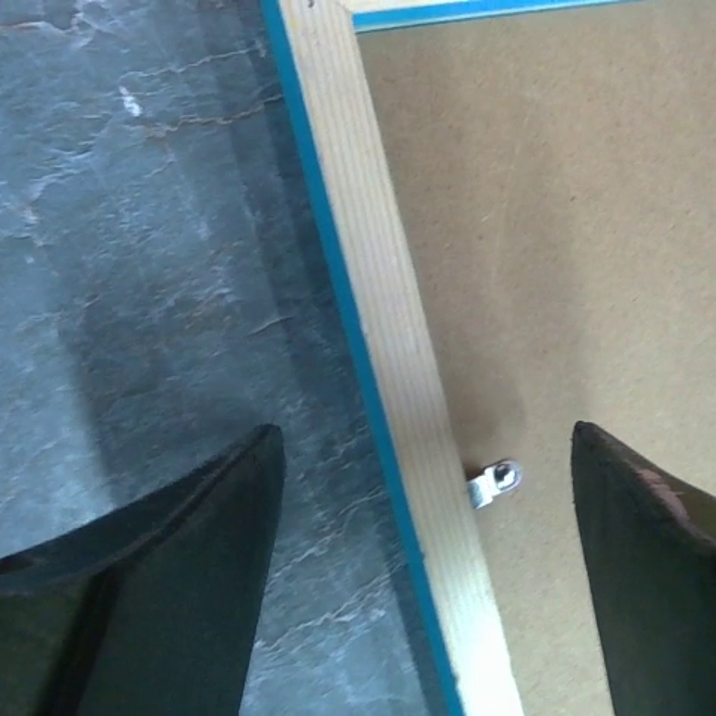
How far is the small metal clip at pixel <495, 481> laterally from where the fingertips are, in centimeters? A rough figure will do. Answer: right by 2 centimeters
